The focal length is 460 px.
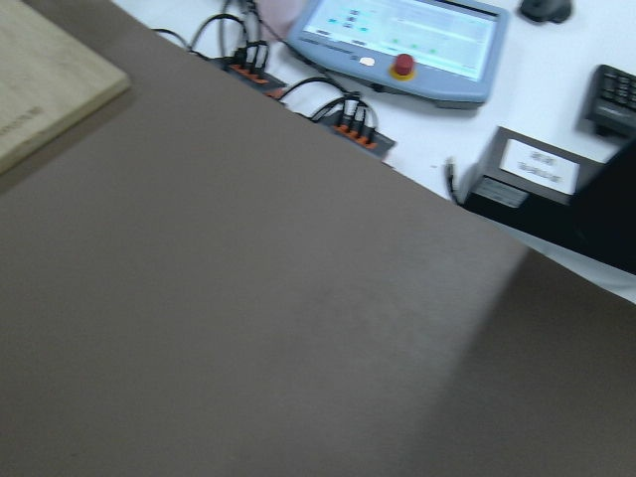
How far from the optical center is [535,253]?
41.9 cm

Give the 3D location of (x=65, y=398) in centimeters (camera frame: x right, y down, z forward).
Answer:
(-18.0, 11.5, 32.5)

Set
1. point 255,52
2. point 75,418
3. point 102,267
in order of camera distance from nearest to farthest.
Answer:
point 75,418 < point 102,267 < point 255,52

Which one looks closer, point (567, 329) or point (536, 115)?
point (567, 329)

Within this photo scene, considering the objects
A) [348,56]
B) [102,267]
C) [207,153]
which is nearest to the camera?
[102,267]

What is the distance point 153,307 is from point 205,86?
0.25 metres

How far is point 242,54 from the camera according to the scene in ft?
1.94

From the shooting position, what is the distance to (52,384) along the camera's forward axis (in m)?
0.33

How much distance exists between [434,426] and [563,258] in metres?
0.31

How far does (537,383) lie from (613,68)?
561mm

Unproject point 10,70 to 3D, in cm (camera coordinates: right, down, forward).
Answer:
(-30.5, -16.5, 45.1)

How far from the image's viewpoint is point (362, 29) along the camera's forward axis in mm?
669

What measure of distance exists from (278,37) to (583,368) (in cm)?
53.8

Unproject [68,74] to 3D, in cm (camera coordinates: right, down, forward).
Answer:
(-24.9, -16.2, 45.4)

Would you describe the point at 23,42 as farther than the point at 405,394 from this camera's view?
Yes

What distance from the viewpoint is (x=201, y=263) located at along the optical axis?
1.267 ft

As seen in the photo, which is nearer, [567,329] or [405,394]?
[405,394]

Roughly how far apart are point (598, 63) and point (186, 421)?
77.6 centimetres

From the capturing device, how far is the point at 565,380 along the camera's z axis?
14.31 inches

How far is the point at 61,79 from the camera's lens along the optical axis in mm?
449

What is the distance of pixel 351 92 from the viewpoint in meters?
0.58

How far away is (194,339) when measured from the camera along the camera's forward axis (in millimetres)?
354

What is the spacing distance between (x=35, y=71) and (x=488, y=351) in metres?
0.50
